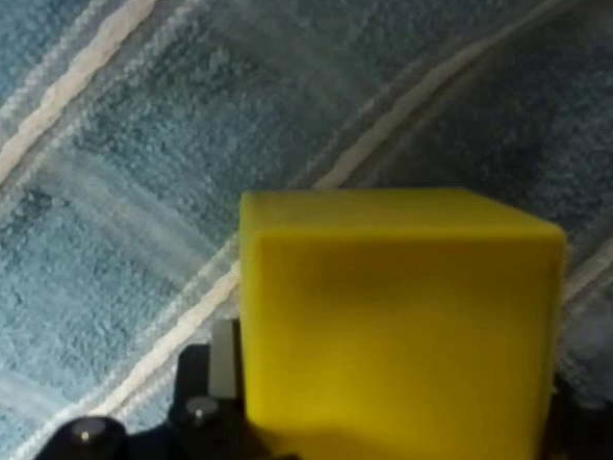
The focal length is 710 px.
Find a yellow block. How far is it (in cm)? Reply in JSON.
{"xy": [400, 280], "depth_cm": 11.5}
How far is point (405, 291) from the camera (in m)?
0.115
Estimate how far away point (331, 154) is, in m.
0.153
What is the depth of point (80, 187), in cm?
15.2
